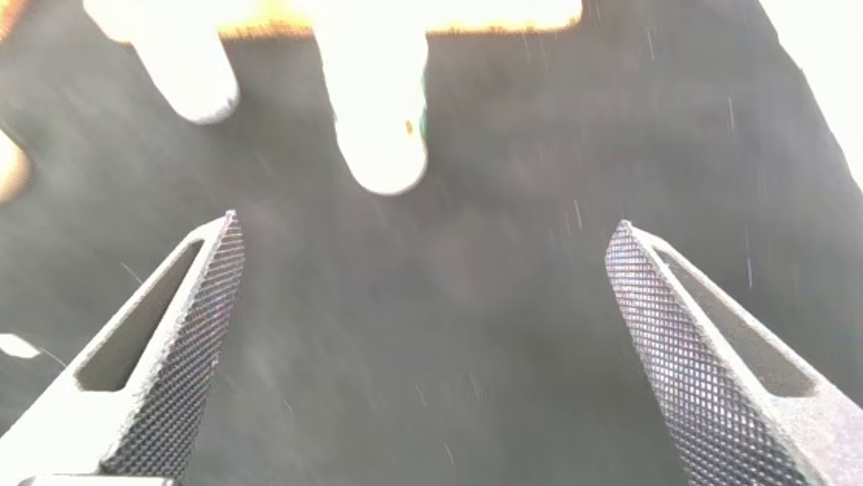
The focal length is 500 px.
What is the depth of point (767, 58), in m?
0.35
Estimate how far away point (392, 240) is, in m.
0.30
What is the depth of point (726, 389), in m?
0.09
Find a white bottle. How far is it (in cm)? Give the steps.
Position in the image: (169, 13)
Edges: (139, 57), (219, 38)
Size in pixels = sqrt((219 - 139)^2 + (57 - 38)^2) = 82 px
Physical size: about 5.2 cm
Distance from the camera = focal length * physical size / size in pixels = 500 * 5.2 / 82 = 31.7 cm
